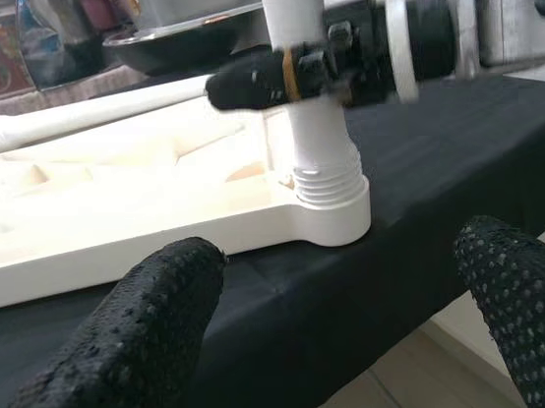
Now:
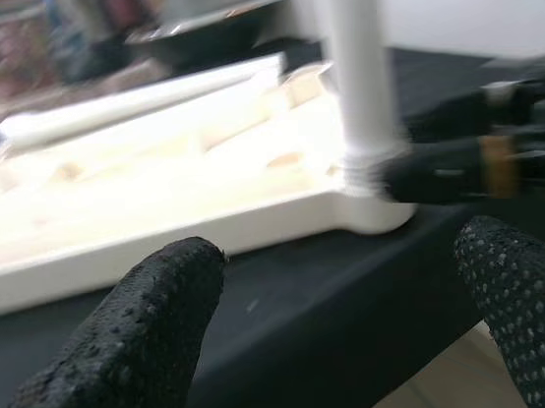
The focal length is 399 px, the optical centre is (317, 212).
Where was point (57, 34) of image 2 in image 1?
[32, 35]
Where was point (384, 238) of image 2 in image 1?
[339, 249]
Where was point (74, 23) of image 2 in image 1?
[49, 24]
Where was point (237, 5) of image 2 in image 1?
[215, 13]
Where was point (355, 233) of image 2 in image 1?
[313, 244]
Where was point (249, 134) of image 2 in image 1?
[219, 144]
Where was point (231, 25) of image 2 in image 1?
[209, 32]
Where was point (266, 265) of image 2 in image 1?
[226, 274]
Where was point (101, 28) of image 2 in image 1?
[78, 30]
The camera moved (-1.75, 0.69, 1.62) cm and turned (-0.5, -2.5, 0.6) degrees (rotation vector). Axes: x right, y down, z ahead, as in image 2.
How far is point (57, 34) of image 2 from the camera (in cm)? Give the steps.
In image 1: (32, 35)
Lens distortion: small
With the camera's turn undone = (32, 35) rotated by (0.5, 2.5, -0.6) degrees = (55, 39)
Disparity in y = 39 - 34 = 5 px, too small to triangulate
Depth by eye ≈ 100.7 cm
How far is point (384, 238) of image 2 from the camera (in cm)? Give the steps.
In image 1: (339, 249)
Lens distortion: small
With the camera's turn undone = (339, 249) rotated by (0.5, 2.5, -0.6) degrees = (357, 245)
Disparity in x = 357 - 384 = -27 px
Pixels from centre = 357 - 317 = 40 px
Depth = (focal length × move right - pixels from centre × move ahead) / disparity = (399 × (-1.75) - 40 × 1.62) / (-27) = (-698.25 - 64.8) / (-27) = -763.05 / (-27) = 28.3 cm
